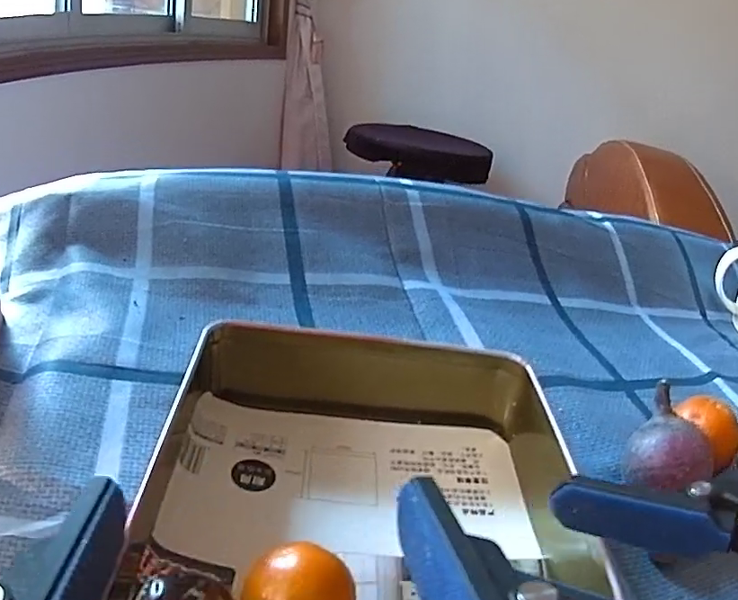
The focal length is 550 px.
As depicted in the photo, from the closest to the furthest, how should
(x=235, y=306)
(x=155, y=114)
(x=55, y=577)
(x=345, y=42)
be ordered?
(x=55, y=577) → (x=235, y=306) → (x=155, y=114) → (x=345, y=42)

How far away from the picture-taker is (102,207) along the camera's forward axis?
0.354 metres

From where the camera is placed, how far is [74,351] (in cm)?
26.4

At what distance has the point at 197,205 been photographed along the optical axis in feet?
1.238

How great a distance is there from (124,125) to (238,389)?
137.8 cm

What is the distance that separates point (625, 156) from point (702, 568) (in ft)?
5.064

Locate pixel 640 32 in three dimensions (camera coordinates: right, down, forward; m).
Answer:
(1.273, -1.195, 2.052)

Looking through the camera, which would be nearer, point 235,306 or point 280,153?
point 235,306

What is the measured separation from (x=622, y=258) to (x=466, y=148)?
1726 mm

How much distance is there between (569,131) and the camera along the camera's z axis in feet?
7.649

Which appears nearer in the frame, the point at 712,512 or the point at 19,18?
the point at 712,512

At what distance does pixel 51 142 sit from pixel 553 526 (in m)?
1.313

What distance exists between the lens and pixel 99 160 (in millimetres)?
1304

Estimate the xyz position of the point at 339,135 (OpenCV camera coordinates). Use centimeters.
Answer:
(-12.2, -79.4, 257.9)

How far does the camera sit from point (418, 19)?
2303 mm

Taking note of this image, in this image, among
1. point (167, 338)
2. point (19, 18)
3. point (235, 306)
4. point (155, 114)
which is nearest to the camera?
point (167, 338)

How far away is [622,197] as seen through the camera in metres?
1.483

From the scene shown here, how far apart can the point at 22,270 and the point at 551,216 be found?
433mm

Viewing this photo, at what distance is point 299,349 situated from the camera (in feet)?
0.807

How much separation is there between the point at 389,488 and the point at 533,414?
7.0 cm

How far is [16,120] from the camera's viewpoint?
3.227 ft

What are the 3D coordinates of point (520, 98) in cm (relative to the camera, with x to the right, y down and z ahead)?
(72.2, -91.4, 233.9)
